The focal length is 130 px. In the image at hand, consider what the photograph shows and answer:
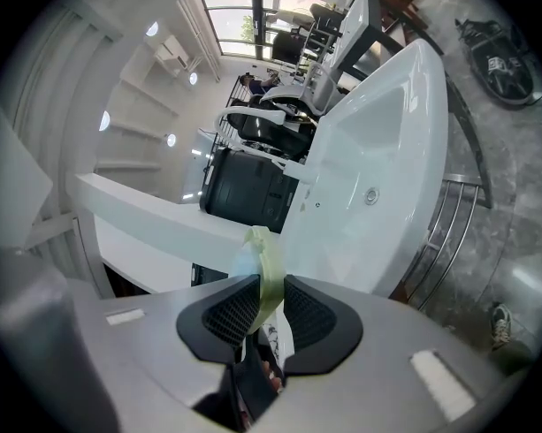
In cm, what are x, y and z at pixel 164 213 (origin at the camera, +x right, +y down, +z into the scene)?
(-57.5, -1.3, 61.8)

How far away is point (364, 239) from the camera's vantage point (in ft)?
1.158

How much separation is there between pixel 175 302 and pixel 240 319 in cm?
4.7

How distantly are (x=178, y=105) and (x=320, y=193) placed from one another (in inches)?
271.76

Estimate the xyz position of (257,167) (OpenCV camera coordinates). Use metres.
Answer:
(-0.091, -0.335, 0.879)

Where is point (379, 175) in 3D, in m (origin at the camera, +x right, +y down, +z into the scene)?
(0.328, -0.122, 0.326)

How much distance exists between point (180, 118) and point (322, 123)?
21.754 feet

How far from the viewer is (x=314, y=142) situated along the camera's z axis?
47.4 centimetres

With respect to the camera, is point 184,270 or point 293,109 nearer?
point 293,109

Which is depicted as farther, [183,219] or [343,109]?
[183,219]

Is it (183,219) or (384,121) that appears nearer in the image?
(384,121)

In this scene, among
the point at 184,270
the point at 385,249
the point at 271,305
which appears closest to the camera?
the point at 271,305

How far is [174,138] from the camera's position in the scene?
4.341m

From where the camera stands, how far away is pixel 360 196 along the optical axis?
0.396 meters

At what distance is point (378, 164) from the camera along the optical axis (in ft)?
1.068

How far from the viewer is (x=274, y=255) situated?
0.374 feet

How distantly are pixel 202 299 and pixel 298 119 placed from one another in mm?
1432

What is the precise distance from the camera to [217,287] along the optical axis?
0.259 ft

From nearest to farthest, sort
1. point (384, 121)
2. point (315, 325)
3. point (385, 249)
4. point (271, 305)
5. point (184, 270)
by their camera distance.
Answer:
point (315, 325), point (271, 305), point (384, 121), point (385, 249), point (184, 270)

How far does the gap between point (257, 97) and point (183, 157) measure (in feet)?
17.732

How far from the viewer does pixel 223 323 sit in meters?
0.066

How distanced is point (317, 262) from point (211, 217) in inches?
25.77

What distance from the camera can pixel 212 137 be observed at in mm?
4767
